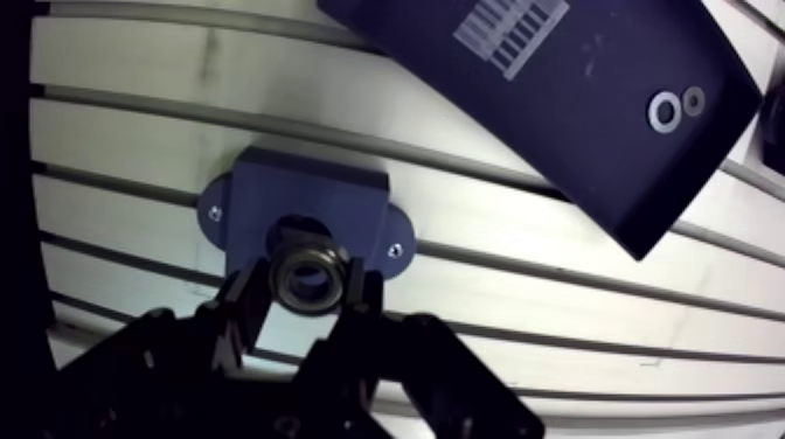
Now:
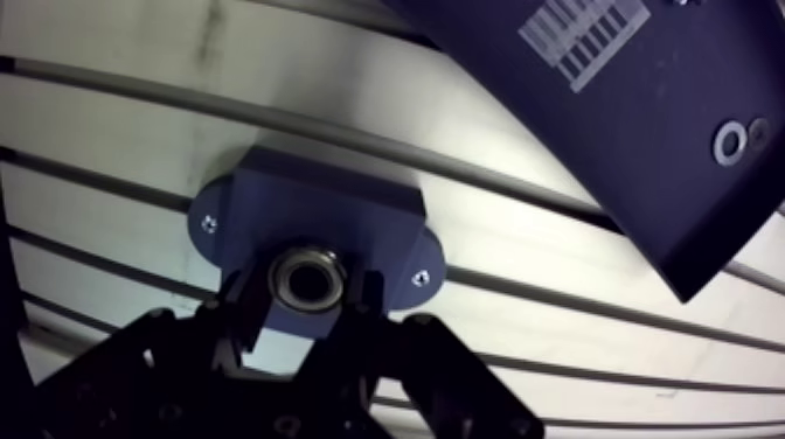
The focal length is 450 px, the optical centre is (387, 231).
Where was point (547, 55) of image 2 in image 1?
[480, 51]
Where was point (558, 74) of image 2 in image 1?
[492, 66]
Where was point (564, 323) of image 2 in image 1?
[534, 291]
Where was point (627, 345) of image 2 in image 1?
[600, 311]
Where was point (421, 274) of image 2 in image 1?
[394, 247]
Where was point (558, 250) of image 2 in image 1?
[517, 221]
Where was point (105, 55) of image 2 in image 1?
[123, 79]
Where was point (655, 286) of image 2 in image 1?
[615, 252]
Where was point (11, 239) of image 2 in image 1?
[42, 244]
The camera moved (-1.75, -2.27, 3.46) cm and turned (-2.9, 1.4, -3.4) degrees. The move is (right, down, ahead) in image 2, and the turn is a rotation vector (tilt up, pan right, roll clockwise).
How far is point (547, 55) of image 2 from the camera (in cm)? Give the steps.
In image 1: (480, 51)
Lens distortion: too large to triangulate
Estimated depth ≈ 15.6 cm
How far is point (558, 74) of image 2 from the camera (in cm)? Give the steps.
In image 1: (492, 66)
Lens distortion: too large to triangulate
Estimated depth ≈ 15.9 cm
